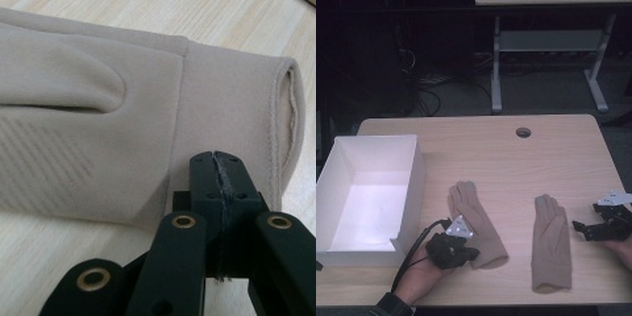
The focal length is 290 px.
The scene depth at point 286,171 is 11.8 centimetres.
The distance from the camera to point 199,42 minus the distance to point 218,91 comes out to 2.4 centimetres.
In this image, the depth of the cuff at 238,125 is roughly 11.3 centimetres.
The 3D distance between point 199,42 and the cuff at 238,125 comes to 5.6 centimetres.
